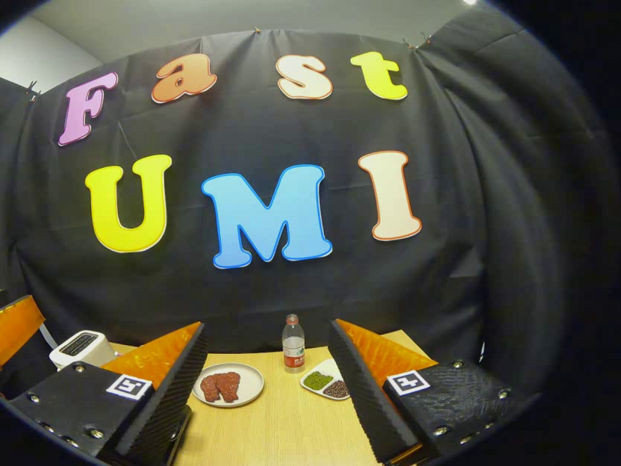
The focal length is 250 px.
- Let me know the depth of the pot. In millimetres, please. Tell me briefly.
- I can't answer that: there isn't a pot in the photo.
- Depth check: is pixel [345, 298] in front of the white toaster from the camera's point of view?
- no
